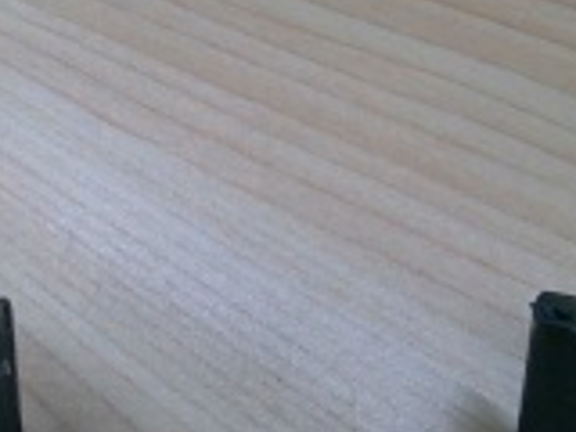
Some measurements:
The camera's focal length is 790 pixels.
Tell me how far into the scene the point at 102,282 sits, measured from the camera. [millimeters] about 117 millimetres
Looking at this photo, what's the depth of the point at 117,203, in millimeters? about 125 millimetres
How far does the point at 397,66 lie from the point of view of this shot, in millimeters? about 148 millimetres
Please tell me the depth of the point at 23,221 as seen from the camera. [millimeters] about 122 millimetres
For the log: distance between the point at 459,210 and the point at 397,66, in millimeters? about 33 millimetres
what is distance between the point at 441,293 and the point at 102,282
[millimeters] about 51 millimetres
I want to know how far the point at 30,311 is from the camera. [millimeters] about 113 millimetres
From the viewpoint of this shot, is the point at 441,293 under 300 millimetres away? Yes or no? yes
